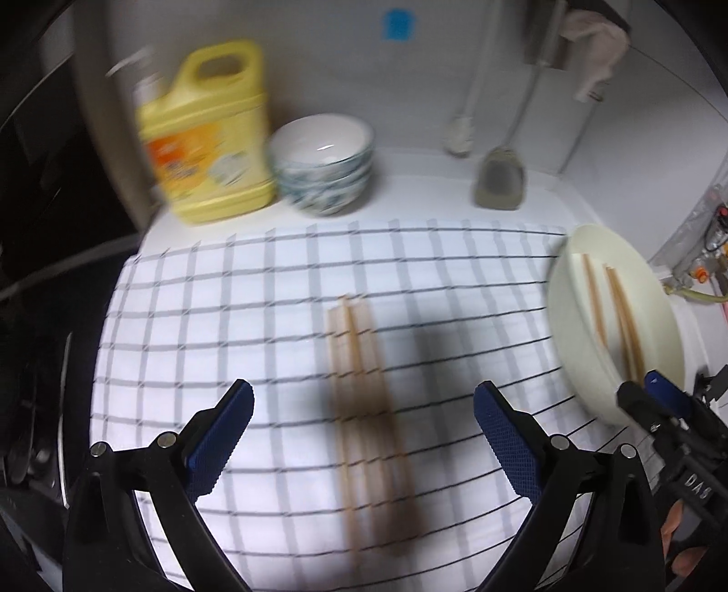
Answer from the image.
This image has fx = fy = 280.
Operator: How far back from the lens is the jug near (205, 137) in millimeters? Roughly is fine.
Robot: 214mm
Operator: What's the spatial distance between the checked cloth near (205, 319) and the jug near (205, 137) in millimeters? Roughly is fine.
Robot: 190mm
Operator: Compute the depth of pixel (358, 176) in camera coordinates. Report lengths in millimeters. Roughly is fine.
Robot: 287mm
